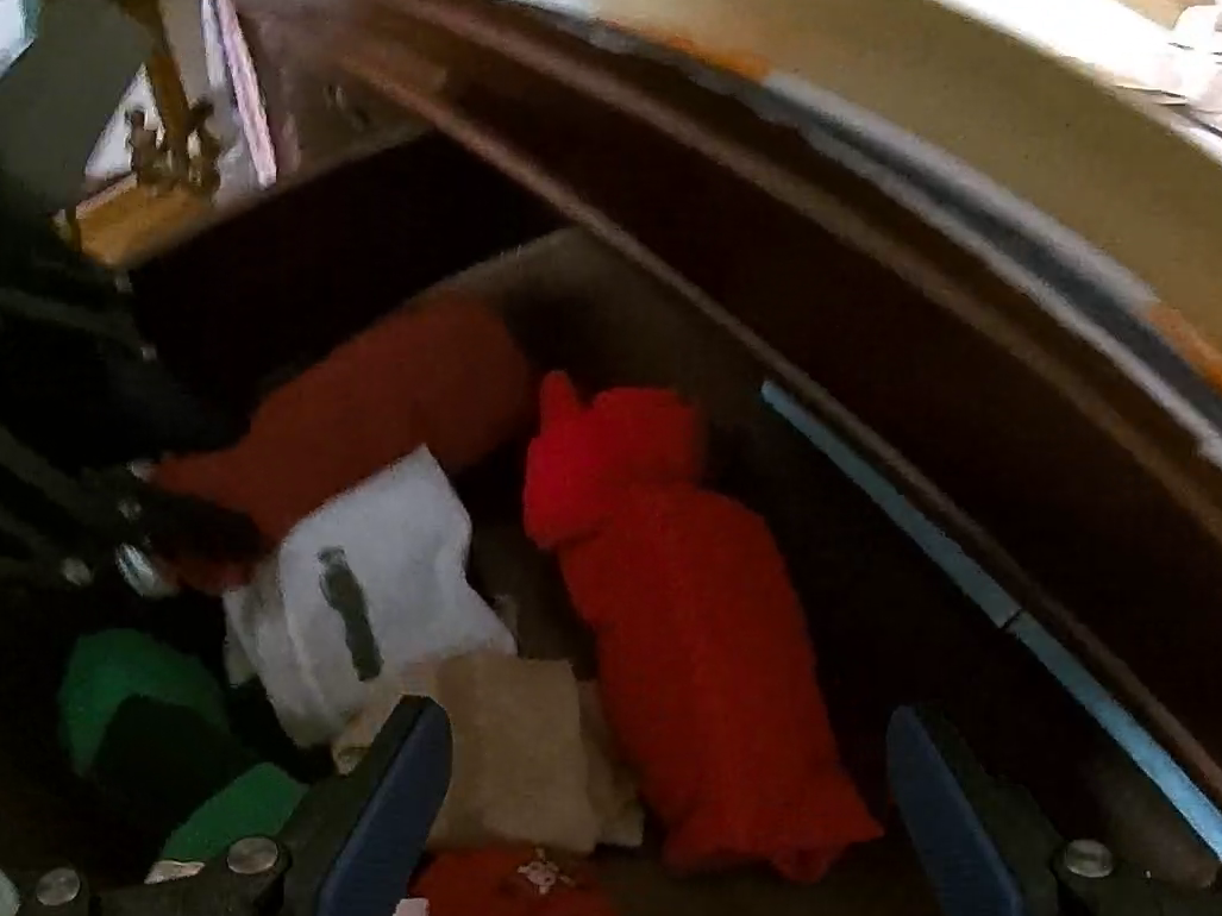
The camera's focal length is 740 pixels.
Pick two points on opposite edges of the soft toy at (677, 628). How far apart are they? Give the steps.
True size ≈ 5.5 cm
Edge pixels: (599, 662), (789, 581)
Apparent size = √((789 − 599)² + (662 − 581)²) = 207 px
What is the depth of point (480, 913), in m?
0.14
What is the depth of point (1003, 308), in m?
0.09
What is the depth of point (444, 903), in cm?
14.2
